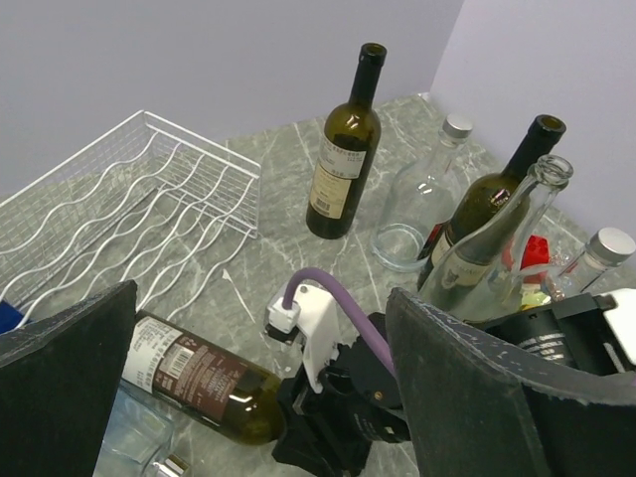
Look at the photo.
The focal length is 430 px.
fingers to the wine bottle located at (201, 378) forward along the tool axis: 7.6 centimetres.
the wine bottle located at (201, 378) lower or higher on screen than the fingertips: Lower.
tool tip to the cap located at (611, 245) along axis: 16.3 centimetres.
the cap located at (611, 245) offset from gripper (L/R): 30.9 centimetres to the right.
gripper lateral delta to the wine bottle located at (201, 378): 6.8 centimetres to the left.
